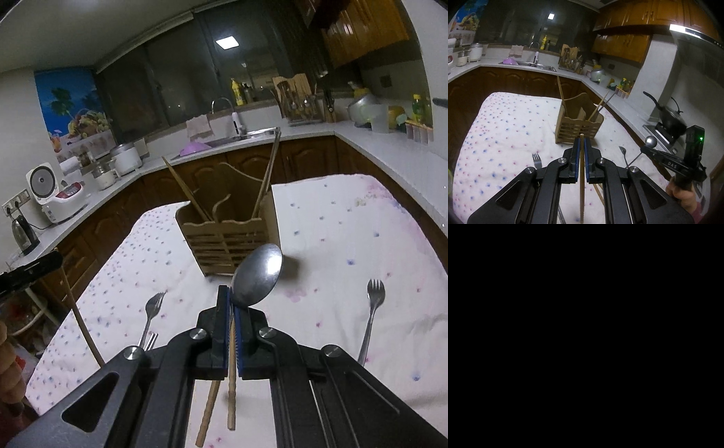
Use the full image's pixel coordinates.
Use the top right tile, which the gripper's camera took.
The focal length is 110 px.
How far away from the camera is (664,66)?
664 millimetres

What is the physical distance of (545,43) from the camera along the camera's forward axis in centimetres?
143.5

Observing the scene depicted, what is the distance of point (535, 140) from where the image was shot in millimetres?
341

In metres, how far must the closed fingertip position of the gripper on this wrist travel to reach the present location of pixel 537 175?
0.07

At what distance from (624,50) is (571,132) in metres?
1.22

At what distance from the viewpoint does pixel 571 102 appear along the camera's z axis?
372mm

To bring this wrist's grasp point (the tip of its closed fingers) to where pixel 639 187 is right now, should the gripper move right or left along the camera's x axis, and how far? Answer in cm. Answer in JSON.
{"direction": "right", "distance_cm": 3.6}

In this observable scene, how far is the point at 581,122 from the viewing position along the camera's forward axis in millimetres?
347

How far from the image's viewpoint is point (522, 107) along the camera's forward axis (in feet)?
1.58

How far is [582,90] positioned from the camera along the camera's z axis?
4.419ft

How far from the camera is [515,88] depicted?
1.15m

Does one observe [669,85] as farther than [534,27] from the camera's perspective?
No

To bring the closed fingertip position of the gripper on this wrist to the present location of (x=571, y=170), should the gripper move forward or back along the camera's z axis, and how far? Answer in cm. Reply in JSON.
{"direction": "back", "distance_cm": 6.0}

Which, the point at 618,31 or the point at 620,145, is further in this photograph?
the point at 618,31

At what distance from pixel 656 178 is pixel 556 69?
1.68 m

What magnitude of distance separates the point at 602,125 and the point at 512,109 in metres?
0.48

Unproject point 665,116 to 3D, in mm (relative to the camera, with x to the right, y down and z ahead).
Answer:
(597, 21, 572)

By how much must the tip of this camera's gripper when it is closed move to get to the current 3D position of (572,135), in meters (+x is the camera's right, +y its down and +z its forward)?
(-0.029, 0.042, 0.239)

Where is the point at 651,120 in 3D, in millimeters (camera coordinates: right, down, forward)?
(672, 67, 846)

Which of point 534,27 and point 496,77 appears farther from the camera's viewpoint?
point 534,27

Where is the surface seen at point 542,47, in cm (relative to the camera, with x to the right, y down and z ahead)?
(-63.0, -109.0, 142.4)

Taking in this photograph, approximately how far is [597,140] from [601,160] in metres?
0.40

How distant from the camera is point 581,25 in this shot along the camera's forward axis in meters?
1.53

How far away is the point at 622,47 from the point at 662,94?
2.542 feet

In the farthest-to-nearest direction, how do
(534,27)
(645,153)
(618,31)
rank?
1. (534,27)
2. (618,31)
3. (645,153)

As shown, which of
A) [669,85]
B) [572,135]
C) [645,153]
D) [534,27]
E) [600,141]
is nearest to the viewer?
[645,153]

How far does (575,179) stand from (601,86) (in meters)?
1.40
